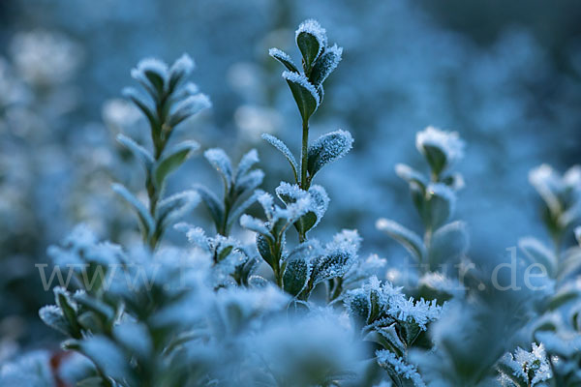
- physical length of the green leaf near (x=137, y=207): 1.9 centimeters
- the frosty plant top near (x=162, y=126) breadth: 2.6 centimeters
- width of the frost-covered leaf near (x=104, y=356) in scene: 0.7 centimeters
